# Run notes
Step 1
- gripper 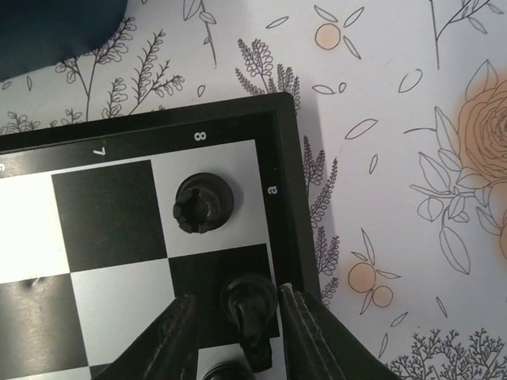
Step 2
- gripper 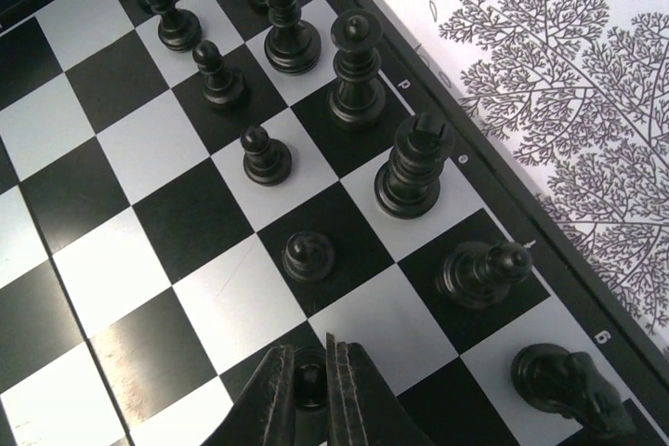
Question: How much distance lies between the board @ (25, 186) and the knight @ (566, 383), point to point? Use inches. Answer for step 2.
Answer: about 6.9 inches

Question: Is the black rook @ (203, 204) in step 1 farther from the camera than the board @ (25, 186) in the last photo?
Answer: no

